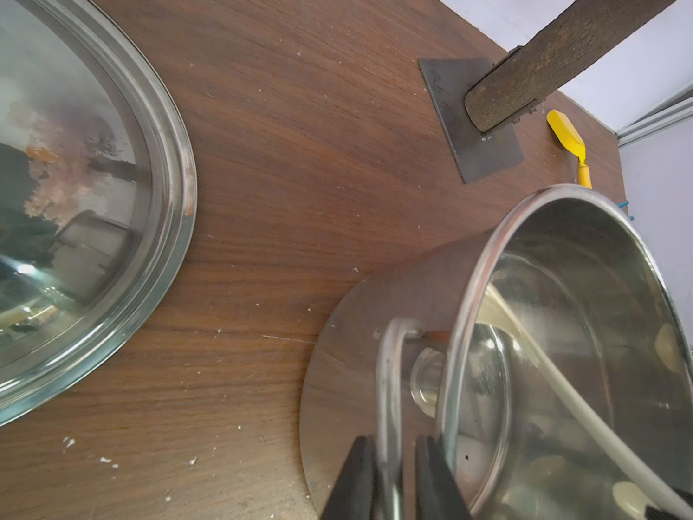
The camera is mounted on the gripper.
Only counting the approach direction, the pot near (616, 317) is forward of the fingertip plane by 14 cm.
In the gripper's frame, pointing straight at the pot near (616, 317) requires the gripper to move down.
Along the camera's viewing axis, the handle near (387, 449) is 9 cm out.
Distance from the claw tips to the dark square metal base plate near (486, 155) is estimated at 39 cm.
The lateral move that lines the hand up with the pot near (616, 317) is 18 cm right.
